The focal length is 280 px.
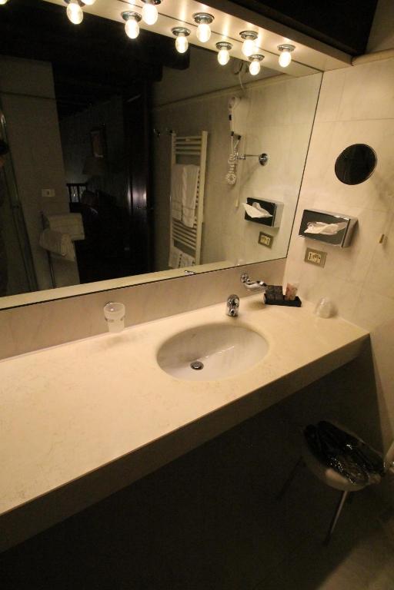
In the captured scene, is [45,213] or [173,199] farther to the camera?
[173,199]

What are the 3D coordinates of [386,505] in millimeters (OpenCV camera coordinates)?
(925, 1030, 1368)

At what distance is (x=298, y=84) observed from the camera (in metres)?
1.27

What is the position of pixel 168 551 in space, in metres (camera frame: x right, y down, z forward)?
(-0.12, 1.06, 1.15)

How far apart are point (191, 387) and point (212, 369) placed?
38 centimetres

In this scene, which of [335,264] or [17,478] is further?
[335,264]

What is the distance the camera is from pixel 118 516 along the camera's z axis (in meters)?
1.26

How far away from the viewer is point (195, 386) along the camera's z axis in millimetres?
884

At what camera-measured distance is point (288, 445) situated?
1.66m

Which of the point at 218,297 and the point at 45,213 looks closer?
the point at 45,213

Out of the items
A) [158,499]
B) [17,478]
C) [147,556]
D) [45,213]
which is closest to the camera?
[17,478]

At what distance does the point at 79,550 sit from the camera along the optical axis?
1.13 metres

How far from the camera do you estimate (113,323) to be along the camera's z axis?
1.10 meters

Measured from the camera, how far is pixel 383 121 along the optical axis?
106cm

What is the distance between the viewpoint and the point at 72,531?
1191mm

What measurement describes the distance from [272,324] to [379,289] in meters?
0.47

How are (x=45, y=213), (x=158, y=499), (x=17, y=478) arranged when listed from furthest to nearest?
(x=158, y=499), (x=45, y=213), (x=17, y=478)

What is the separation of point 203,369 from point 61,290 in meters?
0.66

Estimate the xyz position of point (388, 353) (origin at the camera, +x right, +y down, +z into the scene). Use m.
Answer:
(0.84, 0.25, 1.23)

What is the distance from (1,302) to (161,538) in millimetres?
1159

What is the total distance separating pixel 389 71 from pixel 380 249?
0.64 meters

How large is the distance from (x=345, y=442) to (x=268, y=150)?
4.61 ft

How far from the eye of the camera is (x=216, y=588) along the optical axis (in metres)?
1.06
